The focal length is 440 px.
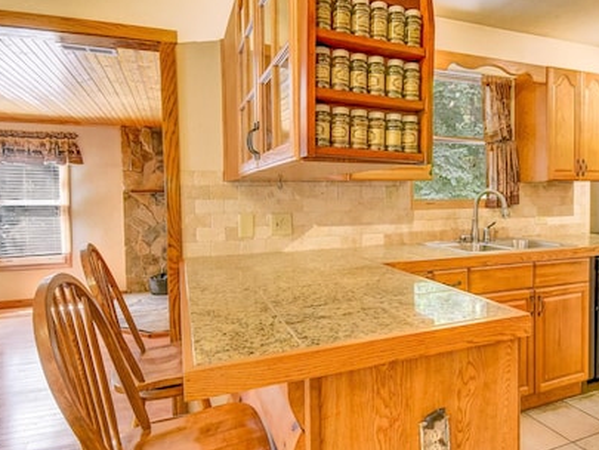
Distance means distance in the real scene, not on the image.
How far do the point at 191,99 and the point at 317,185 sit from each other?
2.73ft

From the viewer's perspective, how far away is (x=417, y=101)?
123cm

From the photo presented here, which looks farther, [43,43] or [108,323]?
[43,43]

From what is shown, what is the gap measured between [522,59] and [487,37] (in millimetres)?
362

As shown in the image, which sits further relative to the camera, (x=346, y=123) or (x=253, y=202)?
(x=253, y=202)

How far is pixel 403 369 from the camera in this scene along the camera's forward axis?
99cm

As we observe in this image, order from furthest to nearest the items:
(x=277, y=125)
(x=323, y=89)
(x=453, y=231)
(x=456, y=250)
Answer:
(x=453, y=231)
(x=456, y=250)
(x=277, y=125)
(x=323, y=89)

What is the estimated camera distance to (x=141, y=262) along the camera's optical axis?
6.65 m

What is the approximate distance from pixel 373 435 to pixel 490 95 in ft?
8.62

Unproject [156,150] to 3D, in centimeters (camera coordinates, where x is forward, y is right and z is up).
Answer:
(667, -204, 110)

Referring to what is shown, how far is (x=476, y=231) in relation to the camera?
280 cm

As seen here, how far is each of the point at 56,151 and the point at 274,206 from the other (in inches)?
192

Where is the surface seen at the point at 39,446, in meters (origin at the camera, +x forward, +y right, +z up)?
(2.60, -1.39, -1.20)

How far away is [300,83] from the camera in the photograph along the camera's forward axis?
43.7 inches

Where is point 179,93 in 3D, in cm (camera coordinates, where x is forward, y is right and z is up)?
(239, -62, 69)

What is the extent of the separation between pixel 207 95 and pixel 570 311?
2.44m

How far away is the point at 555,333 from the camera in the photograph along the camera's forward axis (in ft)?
7.92

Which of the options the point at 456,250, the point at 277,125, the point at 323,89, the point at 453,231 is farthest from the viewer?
the point at 453,231

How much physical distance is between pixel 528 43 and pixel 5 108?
5.82 meters

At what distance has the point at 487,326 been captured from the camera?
97 cm

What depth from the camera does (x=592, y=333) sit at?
251 cm

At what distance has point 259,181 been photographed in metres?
2.46

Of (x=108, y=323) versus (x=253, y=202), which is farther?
(x=253, y=202)
